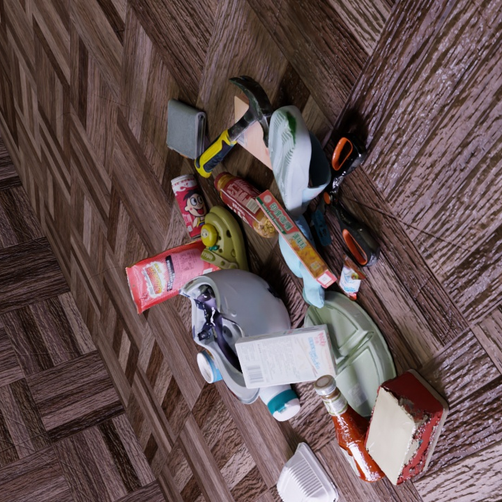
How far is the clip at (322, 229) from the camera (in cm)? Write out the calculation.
Edges: (316, 206), (327, 246)
Actual size ≈ 6.3 cm
Size in pixels = √((327 − 316)² + (246 − 206)²) = 41 px
Focal length ≈ 640 px
Distance from the camera = focal length × actual size ÷ size in pixels = 640 × 6.3 ÷ 41 = 98.3 cm
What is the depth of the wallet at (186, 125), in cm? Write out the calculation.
Edges: (186, 103), (186, 157)
Actual size ≈ 10.9 cm
Size in pixels = 157 − 103 = 54 px
Distance from the camera = focal length × actual size ÷ size in pixels = 640 × 10.9 ÷ 54 = 129.2 cm
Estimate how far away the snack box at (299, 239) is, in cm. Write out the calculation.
Edges: (260, 194), (331, 284)
Actual size ≈ 17.2 cm
Size in pixels = √((331 − 260)² + (284 − 194)²) = 115 px
Distance from the camera = focal length × actual size ÷ size in pixels = 640 × 17.2 ÷ 115 = 95.7 cm
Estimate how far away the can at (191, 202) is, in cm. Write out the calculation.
Edges: (177, 176), (198, 237)
Actual size ≈ 13.8 cm
Size in pixels = √((198 − 177)² + (237 − 176)²) = 65 px
Distance from the camera = focal length × actual size ÷ size in pixels = 640 × 13.8 ÷ 65 = 135.9 cm
